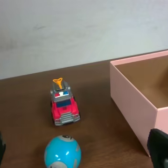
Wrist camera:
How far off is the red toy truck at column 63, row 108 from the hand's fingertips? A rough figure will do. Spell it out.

twenty-four centimetres

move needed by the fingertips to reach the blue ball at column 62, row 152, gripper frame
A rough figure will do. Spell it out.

two centimetres to the left, twelve centimetres down, nine centimetres forward

